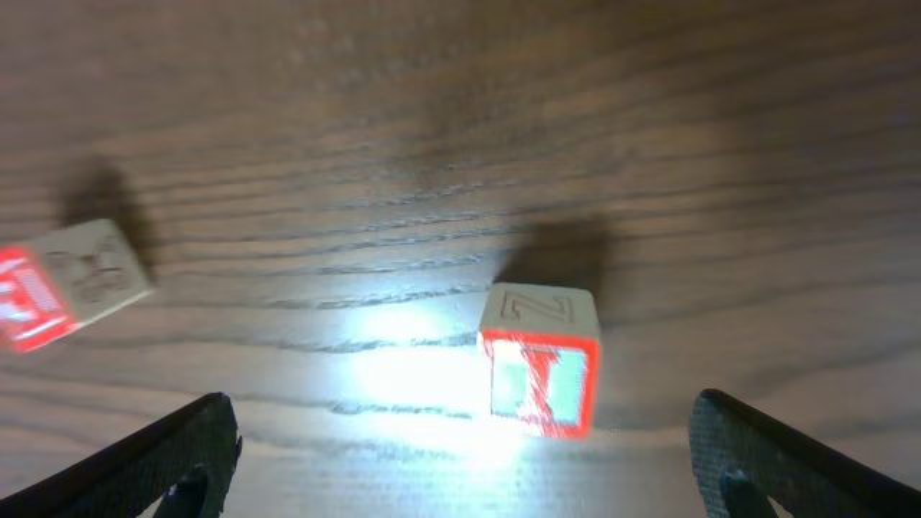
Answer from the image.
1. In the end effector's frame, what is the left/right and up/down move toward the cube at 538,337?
2.0 cm to the right; 0.7 cm up.
